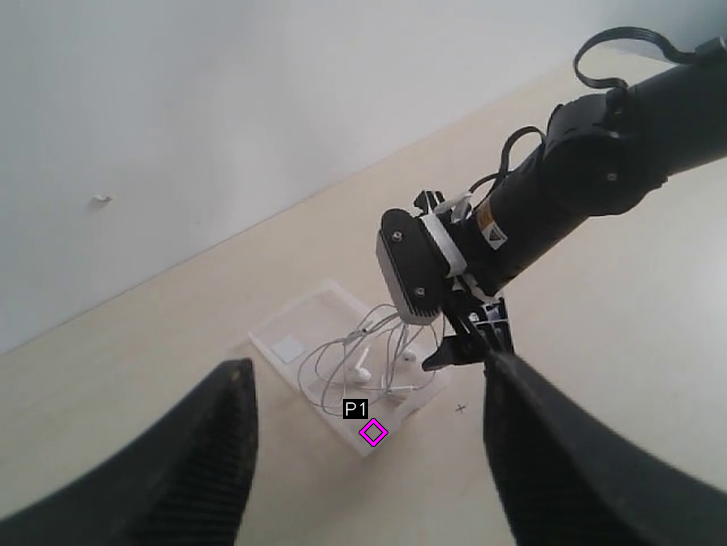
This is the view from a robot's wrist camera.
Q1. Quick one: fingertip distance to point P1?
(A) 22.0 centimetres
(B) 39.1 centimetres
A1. (B)

